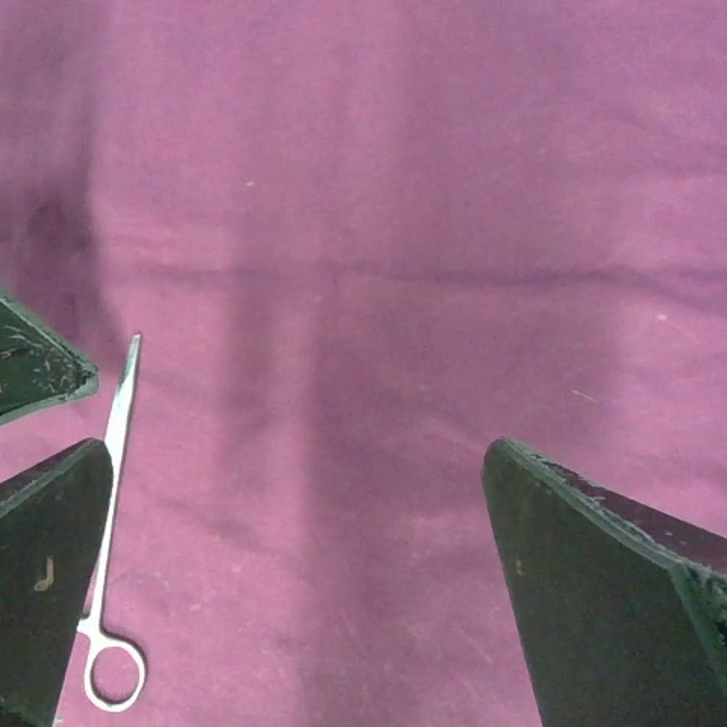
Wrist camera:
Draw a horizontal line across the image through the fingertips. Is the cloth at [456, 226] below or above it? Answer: above
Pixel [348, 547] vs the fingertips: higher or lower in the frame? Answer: lower
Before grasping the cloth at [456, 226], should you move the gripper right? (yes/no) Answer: yes
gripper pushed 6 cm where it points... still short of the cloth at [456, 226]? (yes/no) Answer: yes
